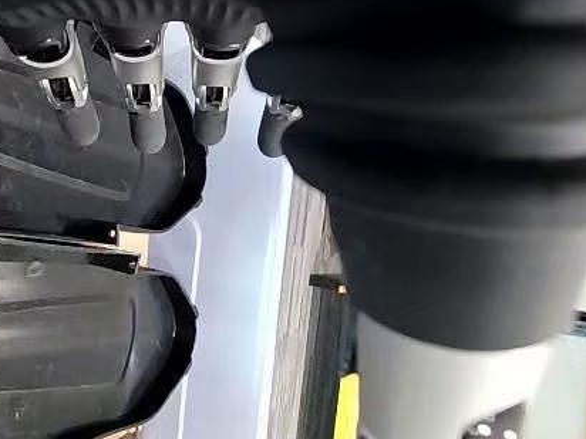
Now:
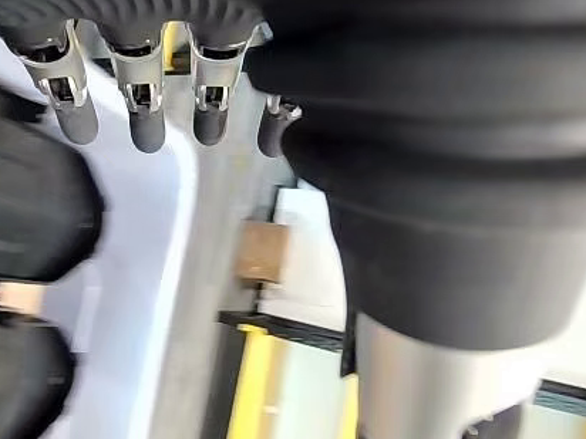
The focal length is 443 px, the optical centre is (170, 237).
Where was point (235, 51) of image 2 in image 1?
on the gripper
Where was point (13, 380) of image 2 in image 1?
[141, 327]
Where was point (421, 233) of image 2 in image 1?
on the gripper
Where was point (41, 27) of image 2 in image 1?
on the gripper
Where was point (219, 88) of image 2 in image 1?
on the gripper
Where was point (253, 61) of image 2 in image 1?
on the gripper
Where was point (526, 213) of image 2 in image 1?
on the gripper
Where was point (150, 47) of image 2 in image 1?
on the gripper
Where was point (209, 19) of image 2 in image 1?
on the gripper
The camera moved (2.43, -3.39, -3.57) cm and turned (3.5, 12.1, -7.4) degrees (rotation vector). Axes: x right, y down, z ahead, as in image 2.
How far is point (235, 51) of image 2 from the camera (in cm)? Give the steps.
Same point in image 1: it moves with the camera, so can't triangulate
Estimated depth ≈ 13.4 cm
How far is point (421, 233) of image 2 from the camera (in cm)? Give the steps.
Same point in image 1: it moves with the camera, so can't triangulate
Estimated depth ≈ 5.2 cm
